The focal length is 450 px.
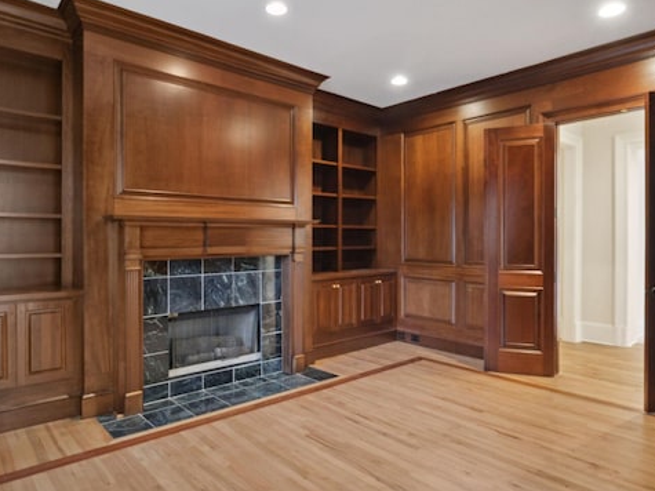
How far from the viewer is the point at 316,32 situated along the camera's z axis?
3.48 meters

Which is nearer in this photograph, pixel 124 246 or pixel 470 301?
pixel 124 246

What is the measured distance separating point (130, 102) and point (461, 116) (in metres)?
3.40

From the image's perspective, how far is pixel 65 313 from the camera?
9.97 feet

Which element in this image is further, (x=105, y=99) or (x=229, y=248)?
(x=229, y=248)

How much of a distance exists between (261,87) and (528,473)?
350 centimetres

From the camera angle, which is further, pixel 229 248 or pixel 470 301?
pixel 470 301

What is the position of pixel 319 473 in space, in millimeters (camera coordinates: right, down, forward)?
(-49, 1234, 2455)

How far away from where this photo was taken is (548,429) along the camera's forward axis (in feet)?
10.2

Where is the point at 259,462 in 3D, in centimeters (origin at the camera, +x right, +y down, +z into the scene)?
(-39, 123, 255)

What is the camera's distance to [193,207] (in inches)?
142

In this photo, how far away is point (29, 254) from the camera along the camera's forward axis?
3.06m

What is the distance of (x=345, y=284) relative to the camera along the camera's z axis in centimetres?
501

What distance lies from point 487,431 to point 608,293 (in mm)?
3373

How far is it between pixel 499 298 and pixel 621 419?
1358 mm

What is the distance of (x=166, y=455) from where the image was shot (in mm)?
2596

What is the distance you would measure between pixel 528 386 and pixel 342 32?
3286 millimetres

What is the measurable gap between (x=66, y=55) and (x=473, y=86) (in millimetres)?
3753

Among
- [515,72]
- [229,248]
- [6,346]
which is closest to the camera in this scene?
[6,346]

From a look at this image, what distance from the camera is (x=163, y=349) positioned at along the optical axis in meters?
3.52

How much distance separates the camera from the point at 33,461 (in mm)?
2481

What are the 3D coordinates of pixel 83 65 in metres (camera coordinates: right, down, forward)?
(-1.69, -1.24, 3.04)

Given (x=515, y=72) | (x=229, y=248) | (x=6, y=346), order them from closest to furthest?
(x=6, y=346)
(x=229, y=248)
(x=515, y=72)
